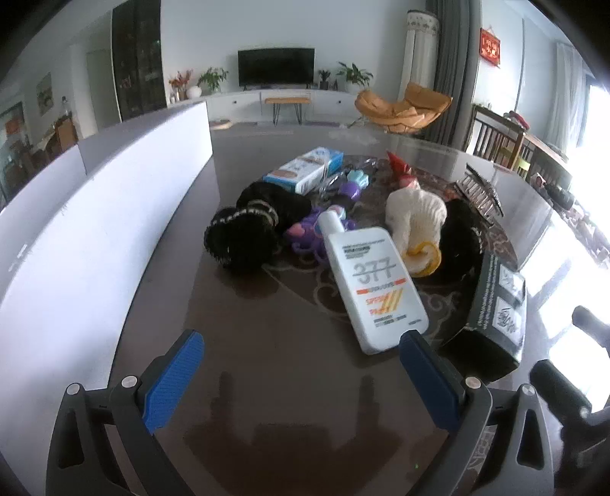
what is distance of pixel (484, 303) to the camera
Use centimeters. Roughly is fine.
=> 12
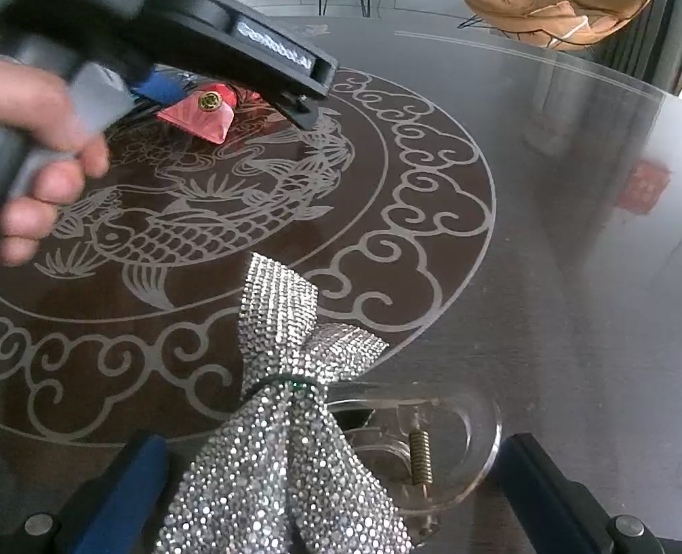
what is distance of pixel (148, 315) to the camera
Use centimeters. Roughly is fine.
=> 15
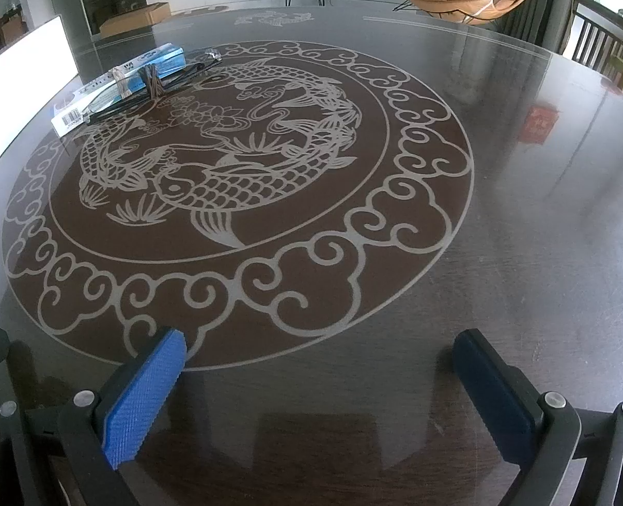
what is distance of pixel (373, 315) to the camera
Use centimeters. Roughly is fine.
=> 12
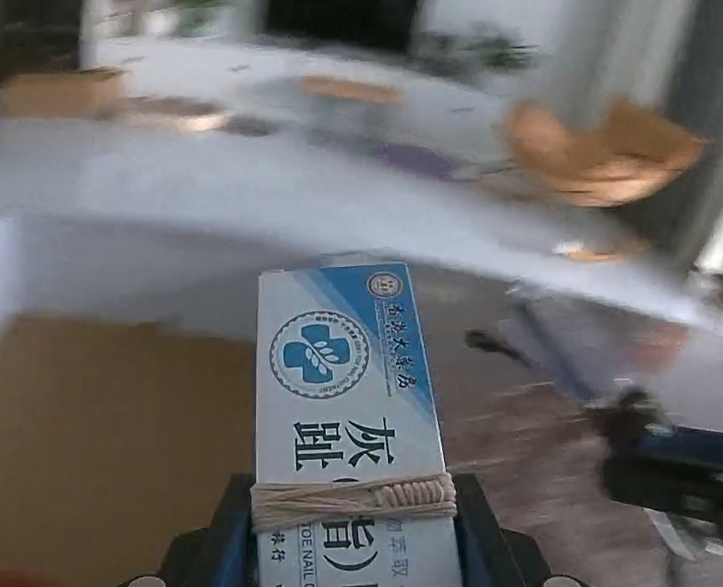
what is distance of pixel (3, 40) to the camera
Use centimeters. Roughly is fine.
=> 252
